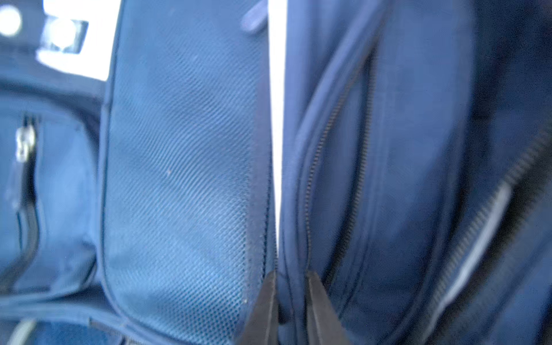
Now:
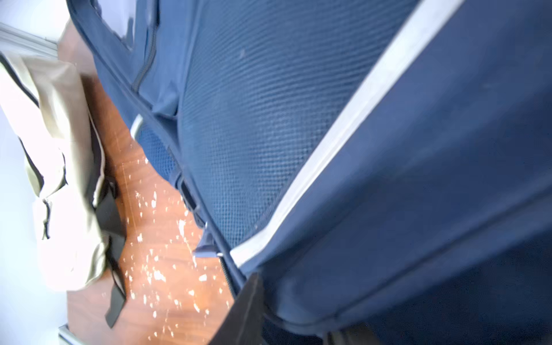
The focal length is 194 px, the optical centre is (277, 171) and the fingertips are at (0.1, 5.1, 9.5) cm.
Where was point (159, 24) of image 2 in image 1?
[36, 197]
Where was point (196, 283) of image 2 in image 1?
out of view
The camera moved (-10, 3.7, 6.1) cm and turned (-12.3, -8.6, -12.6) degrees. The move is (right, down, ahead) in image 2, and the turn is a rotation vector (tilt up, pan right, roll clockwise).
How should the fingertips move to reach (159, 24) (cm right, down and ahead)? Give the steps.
Same point in image 1: (36, 197)
Lens distortion: small, but non-square pixels can throw off triangulation
Depth ≈ 15.6 cm
Right of the camera ≈ -9.6 cm
Down from the camera ≈ -11.1 cm
From the fingertips = (right, down, depth) - fingertips = (-9.6, -11.1, 15.6) - (0.1, 5.1, 9.5) = (-9.7, -16.2, 6.1) cm
Between the fingers? no
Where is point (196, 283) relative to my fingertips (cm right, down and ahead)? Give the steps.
Same point in image 1: out of view, so can't triangulate
Depth ≈ 24.0 cm
Right of the camera ≈ -10.1 cm
Down from the camera ≈ 13.0 cm
From the fingertips = (right, down, depth) - fingertips = (-10.1, 13.0, 24.0) - (0.1, 5.1, 9.5) = (-10.2, 7.9, 14.5) cm
Between the fingers? no
